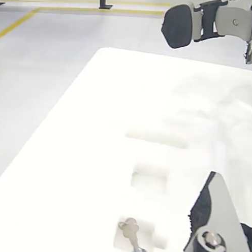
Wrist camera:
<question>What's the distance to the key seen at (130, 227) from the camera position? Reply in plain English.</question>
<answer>It's roughly 0.274 metres from the lens.</answer>
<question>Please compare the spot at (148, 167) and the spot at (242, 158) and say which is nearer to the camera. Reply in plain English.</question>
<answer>That would be the spot at (148, 167).</answer>
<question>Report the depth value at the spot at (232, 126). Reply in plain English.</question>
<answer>Roughly 0.499 metres.</answer>
